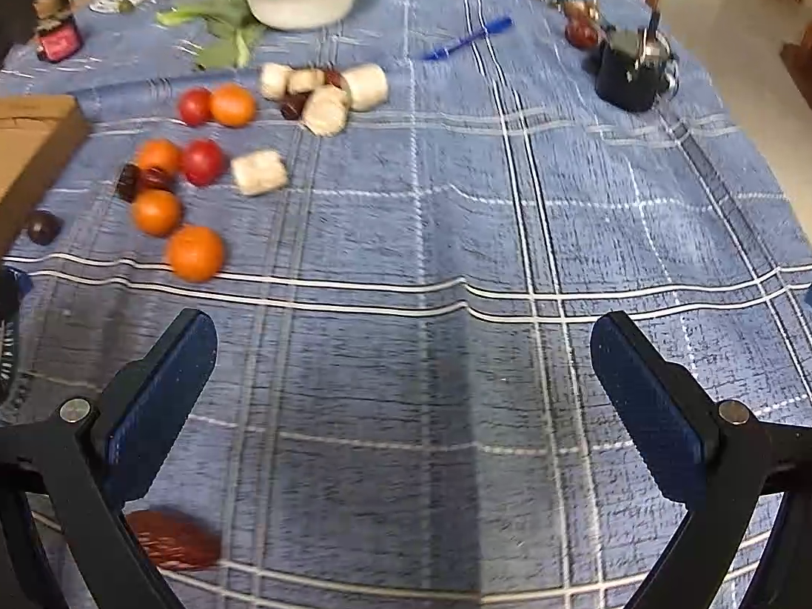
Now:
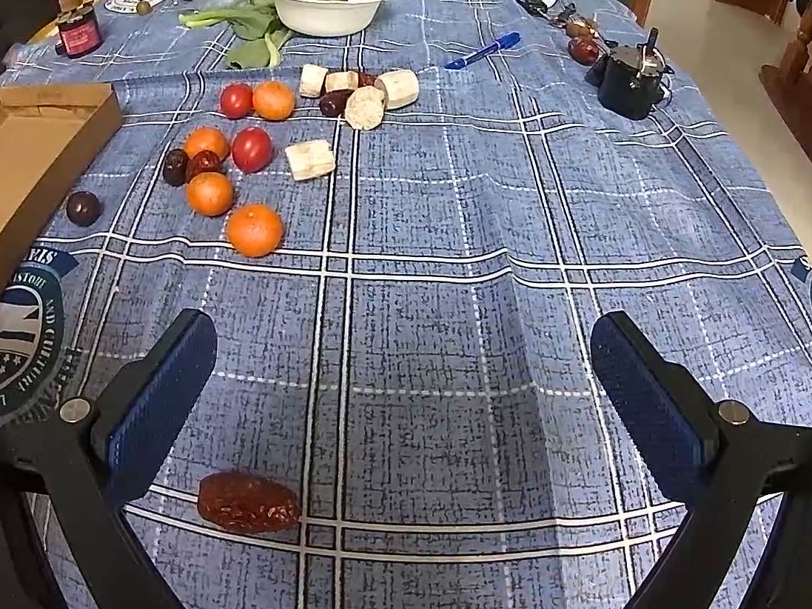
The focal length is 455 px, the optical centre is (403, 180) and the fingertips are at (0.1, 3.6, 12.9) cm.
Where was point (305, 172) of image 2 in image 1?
[253, 186]
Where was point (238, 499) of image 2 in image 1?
[162, 536]
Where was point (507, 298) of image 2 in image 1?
[458, 338]
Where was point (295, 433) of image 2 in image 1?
[220, 474]
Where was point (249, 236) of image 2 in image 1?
[188, 260]
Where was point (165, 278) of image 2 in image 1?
[110, 303]
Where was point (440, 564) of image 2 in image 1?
out of view
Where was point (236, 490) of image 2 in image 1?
[161, 527]
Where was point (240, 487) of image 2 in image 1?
[164, 524]
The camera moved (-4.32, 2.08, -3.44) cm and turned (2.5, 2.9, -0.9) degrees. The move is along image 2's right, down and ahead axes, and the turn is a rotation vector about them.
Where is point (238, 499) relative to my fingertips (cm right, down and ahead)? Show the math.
In image 1: (162, 536)
Lens distortion: too large to triangulate
Estimated depth: about 14.5 cm
Right of the camera: about -6.8 cm
Down from the camera: about 13.2 cm
From the fingertips = (right, down, depth) - fingertips = (-6.8, 13.2, 14.5) - (0.1, 3.6, 12.9) = (-6.9, 9.6, 1.6) cm
If I closed now, would that point be between the fingertips? no
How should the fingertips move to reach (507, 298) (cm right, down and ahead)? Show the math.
In image 1: (458, 338)
Lens distortion: small
Corrected for the turn = (458, 338) rotated by (-2.5, -2.9, 0.9) degrees = (433, 360)
Parallax in x = 433 - 507 = -74 px
Pixels from centre = 433 - 403 = 30 px
Depth = (focal length * move right - pixels from centre * move ahead) / parallax = (455 * (-4.32) - 30 * (-3.44)) / (-74) = (-1965.6 - (-103.2)) / (-74) = -1862.4 / (-74) = 25.2 cm
Right of the camera: about 6.0 cm
Down from the camera: about 6.8 cm
From the fingertips = (right, down, depth) - fingertips = (6.0, 6.8, 25.2) - (0.1, 3.6, 12.9) = (5.9, 3.2, 12.3) cm
If I closed now, would that point be between the fingertips? no
